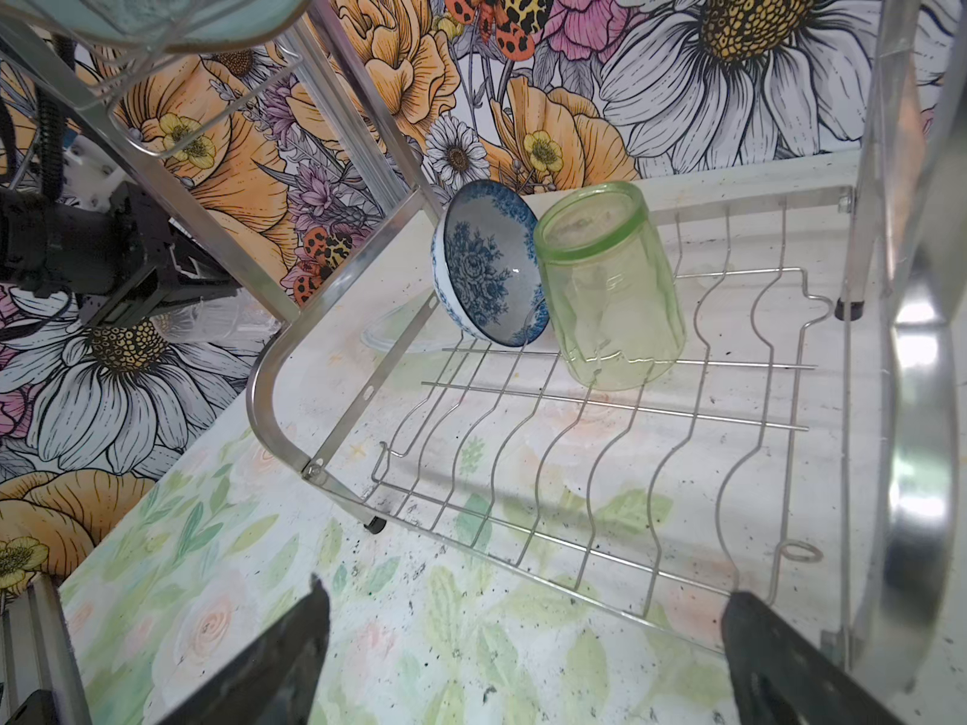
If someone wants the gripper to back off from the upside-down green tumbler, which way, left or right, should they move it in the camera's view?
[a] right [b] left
[b] left
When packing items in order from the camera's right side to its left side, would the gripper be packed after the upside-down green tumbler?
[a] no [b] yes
[b] yes
